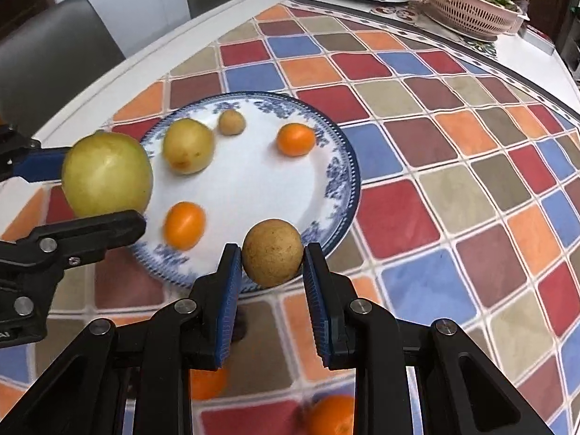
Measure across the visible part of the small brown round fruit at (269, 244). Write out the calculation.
Physical size ≈ 2.7 cm
Edge pixels: (262, 221), (282, 283)
Size in the image = √((282 - 262)² + (283 - 221)²) = 65 px
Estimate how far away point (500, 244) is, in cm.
20.0
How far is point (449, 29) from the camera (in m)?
0.482
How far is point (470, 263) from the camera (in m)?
0.194
